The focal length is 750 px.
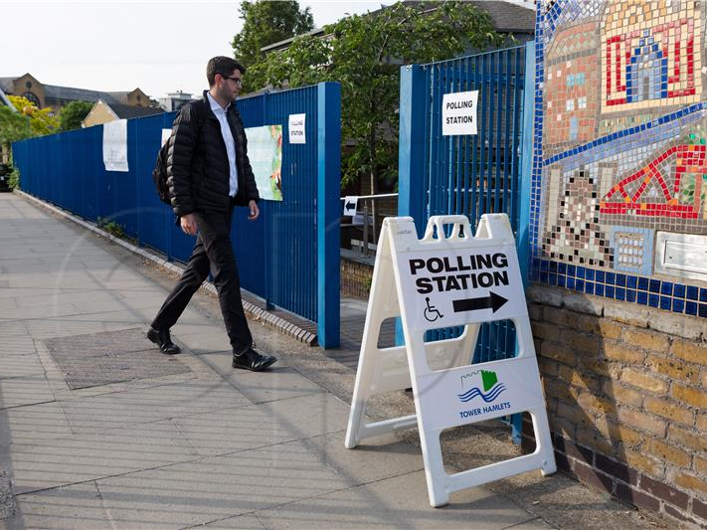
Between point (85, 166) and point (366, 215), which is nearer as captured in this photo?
point (366, 215)

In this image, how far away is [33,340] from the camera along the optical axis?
6534 mm

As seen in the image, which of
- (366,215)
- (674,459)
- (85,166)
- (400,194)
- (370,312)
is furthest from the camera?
(85,166)

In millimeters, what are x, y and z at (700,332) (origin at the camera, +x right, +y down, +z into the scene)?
(1412, 275, 3048)

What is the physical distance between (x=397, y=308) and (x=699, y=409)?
156cm

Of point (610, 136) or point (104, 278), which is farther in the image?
point (104, 278)

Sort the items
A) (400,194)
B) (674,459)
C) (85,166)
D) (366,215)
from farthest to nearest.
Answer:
(85,166), (366,215), (400,194), (674,459)

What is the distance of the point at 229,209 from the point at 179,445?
2.11 m

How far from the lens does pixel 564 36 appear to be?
11.9 ft

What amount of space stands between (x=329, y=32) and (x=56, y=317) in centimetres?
865

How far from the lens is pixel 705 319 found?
305cm

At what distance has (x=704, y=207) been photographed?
3032 millimetres

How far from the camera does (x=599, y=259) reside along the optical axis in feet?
11.6

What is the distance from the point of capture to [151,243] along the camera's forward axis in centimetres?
1233

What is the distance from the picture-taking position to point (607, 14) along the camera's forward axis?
11.2 feet

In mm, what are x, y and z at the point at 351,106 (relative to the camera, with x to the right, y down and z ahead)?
(-37, -2978, 14222)

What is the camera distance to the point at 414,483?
370 centimetres

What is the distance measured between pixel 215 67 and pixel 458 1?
942cm

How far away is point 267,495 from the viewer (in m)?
3.57

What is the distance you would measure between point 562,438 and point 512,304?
2.37 feet

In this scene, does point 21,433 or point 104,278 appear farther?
point 104,278

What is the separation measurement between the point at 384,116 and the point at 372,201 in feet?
8.75

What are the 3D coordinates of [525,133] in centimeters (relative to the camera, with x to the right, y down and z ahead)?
(91, -70, 398)
